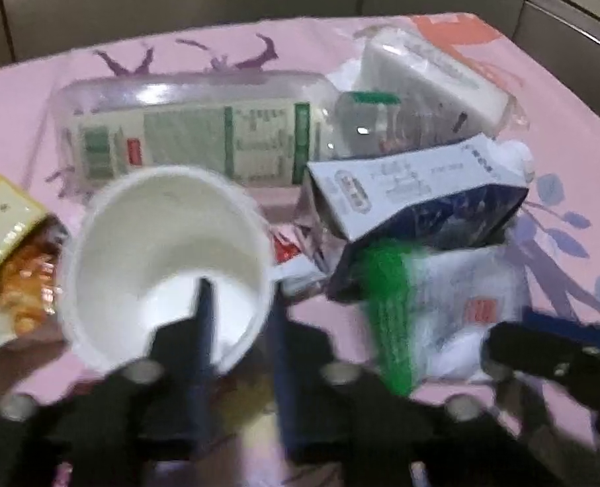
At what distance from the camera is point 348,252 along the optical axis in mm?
157

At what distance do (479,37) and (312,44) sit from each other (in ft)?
0.766

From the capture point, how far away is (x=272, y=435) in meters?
0.145

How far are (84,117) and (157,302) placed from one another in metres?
0.086

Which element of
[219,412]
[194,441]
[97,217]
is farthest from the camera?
[219,412]

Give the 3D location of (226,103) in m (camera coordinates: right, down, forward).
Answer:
(-0.030, -0.059, 0.164)

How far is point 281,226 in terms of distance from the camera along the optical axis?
20.1 centimetres

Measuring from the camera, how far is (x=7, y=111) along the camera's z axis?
0.806 feet

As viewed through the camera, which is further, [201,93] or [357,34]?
[357,34]

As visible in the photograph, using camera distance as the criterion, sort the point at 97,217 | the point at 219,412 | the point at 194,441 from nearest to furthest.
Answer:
the point at 194,441
the point at 97,217
the point at 219,412

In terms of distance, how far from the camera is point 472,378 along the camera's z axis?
165 mm

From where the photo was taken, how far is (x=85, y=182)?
16.2 cm

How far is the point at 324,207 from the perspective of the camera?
16.6cm

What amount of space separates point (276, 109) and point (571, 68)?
68.1 centimetres

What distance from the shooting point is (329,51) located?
1.134ft

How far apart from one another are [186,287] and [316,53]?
11.01 inches

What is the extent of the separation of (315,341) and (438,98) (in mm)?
168

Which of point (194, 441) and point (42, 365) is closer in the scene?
point (194, 441)

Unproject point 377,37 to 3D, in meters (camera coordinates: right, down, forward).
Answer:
(0.049, -0.118, 0.215)

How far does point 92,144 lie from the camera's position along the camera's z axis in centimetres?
15.4

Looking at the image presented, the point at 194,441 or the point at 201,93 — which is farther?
the point at 201,93

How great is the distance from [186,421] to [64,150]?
0.449 ft

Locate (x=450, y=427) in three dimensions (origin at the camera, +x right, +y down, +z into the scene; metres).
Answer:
(0.030, 0.036, 0.070)
